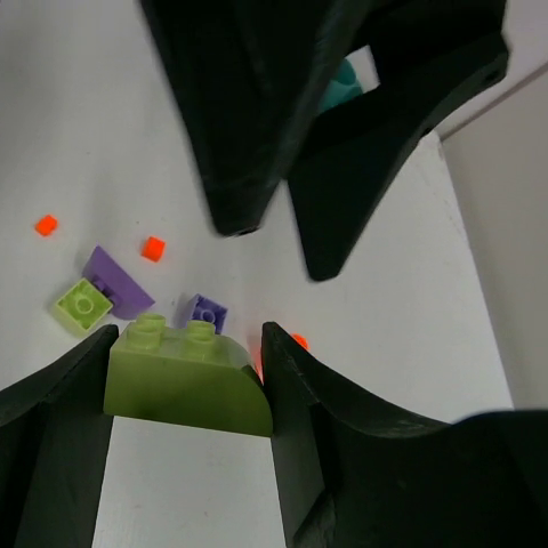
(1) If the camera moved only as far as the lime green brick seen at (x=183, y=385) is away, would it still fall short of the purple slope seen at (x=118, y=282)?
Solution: yes
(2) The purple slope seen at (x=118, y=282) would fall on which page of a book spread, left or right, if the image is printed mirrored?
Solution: right
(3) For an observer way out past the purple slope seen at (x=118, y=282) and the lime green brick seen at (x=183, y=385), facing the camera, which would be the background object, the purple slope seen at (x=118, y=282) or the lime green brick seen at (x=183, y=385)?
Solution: the lime green brick
